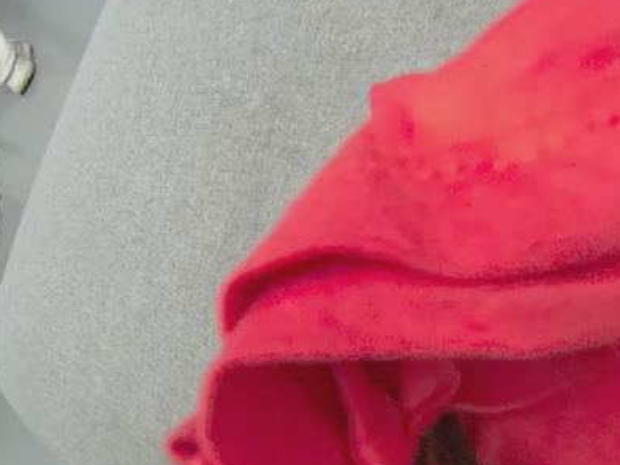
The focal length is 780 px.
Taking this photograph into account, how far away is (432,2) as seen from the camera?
0.271 meters

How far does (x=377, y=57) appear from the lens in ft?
0.933

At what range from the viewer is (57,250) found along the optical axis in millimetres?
467

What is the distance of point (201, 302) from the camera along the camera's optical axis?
1.045ft

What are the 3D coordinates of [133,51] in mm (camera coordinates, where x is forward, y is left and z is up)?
(493, 108, 109)

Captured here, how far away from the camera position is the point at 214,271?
31.9cm

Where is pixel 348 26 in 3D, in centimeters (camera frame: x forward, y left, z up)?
(30.6, -1.5, 7.8)

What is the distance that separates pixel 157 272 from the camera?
357 mm

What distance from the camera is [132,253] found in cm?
38.5

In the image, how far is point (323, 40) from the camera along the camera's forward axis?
1.042 feet

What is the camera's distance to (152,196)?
1.284 ft

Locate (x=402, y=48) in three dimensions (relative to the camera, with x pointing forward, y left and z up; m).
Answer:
(0.274, -0.032, 0.063)
